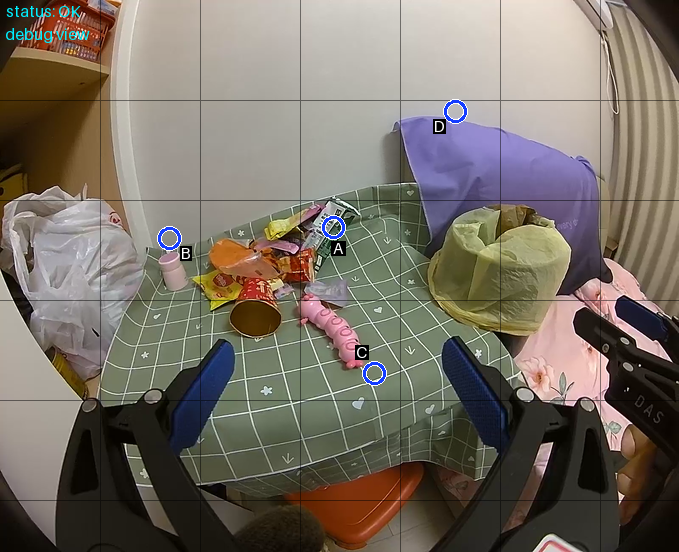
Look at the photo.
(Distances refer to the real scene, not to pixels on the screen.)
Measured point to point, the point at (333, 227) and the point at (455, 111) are 18.6 in apart.
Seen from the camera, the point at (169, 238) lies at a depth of 20.1 in.
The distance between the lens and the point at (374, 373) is 12.2 in.
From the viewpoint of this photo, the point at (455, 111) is 21.4 in away.
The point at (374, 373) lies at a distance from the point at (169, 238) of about 20.4 in.
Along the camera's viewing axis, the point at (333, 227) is 19.4 in out.
